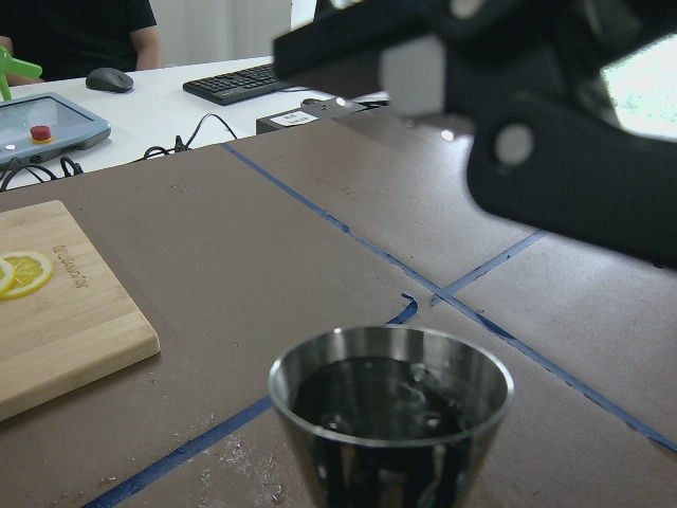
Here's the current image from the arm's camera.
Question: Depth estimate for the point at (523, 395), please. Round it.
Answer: Maybe 37 centimetres.

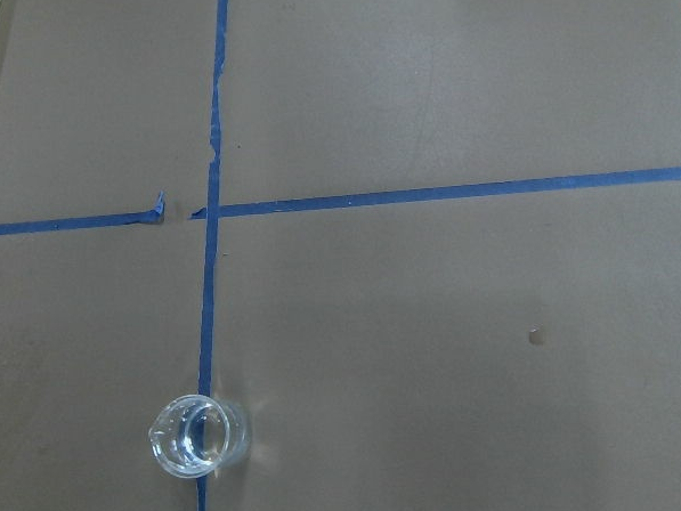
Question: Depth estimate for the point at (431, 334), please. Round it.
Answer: Maybe 38 centimetres.

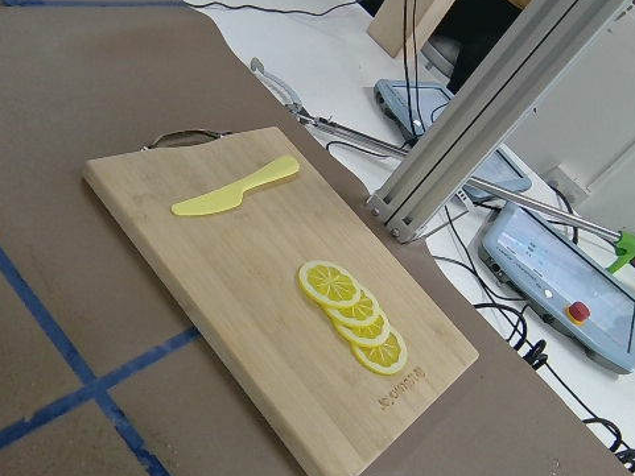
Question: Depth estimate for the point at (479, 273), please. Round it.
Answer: Maybe 91 centimetres.

